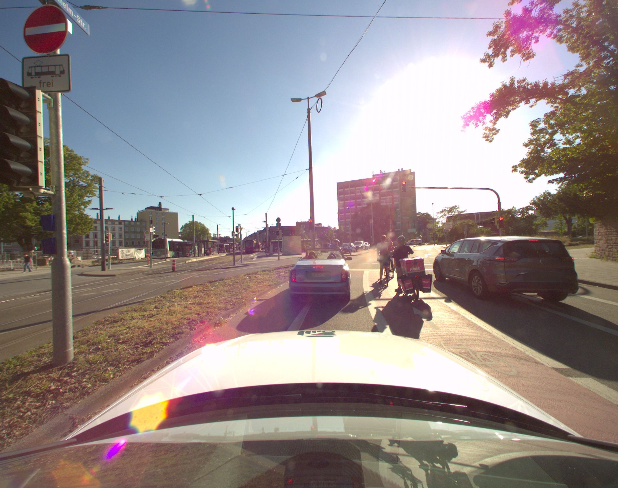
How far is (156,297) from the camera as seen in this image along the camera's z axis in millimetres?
6756

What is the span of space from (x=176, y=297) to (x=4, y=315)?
4.04 meters

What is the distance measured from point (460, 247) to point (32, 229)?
60.9 m

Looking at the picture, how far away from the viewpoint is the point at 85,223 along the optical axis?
39.6m

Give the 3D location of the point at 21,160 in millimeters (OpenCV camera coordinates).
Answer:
(-3320, -918, 2627)

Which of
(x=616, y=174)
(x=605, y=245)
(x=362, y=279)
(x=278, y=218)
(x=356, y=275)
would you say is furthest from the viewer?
(x=278, y=218)

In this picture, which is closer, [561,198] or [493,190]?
[561,198]

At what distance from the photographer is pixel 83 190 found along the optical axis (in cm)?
4371

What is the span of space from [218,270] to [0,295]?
29.4 feet

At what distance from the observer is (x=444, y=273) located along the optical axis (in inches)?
332

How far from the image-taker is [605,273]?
29.4 ft

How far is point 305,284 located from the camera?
5822 millimetres

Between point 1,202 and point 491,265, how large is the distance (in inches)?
2020

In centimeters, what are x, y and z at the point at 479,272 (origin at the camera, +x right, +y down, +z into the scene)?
(443, 79, 616)

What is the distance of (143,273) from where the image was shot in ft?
52.0

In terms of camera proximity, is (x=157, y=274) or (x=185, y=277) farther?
(x=157, y=274)

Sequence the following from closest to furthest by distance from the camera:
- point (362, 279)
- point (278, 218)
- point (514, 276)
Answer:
point (514, 276) → point (362, 279) → point (278, 218)

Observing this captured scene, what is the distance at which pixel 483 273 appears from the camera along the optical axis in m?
5.91

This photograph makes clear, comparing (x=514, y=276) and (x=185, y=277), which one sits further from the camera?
(x=185, y=277)

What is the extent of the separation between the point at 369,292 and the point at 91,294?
9.93 metres

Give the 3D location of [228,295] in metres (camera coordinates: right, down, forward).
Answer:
(-2.42, 1.48, 6.57)

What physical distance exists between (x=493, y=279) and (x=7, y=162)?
8.60 meters

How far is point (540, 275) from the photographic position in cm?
529
